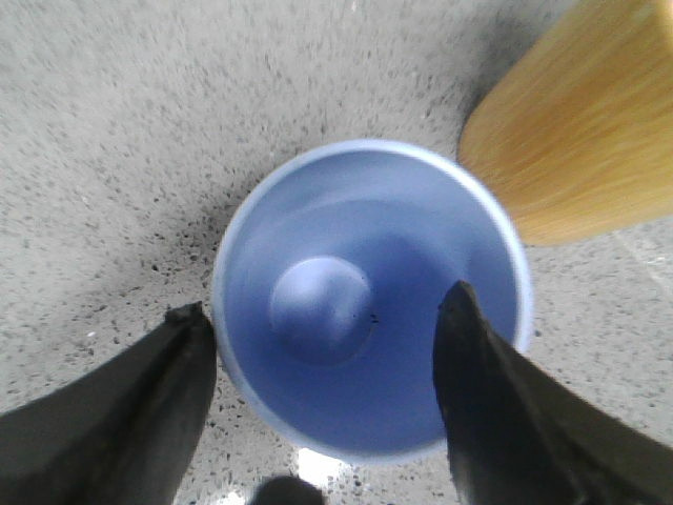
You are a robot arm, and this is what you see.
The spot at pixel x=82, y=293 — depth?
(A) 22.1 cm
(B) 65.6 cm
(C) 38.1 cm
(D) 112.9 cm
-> (A)
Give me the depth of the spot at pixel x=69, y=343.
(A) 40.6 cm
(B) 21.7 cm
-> (B)
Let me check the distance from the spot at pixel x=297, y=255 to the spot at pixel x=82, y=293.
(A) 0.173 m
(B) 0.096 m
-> (B)
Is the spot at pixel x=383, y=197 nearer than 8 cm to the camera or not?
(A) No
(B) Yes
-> (A)
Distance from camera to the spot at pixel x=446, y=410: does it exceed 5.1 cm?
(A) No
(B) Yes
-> (B)
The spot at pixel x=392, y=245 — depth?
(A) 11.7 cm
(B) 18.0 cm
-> (B)
